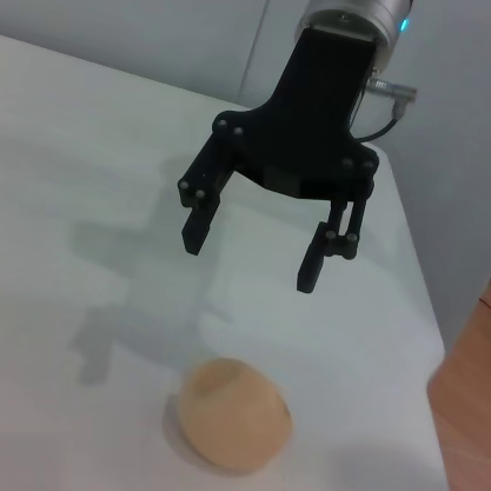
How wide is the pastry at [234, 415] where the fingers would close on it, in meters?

~0.06 m

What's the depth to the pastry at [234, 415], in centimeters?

~38 cm

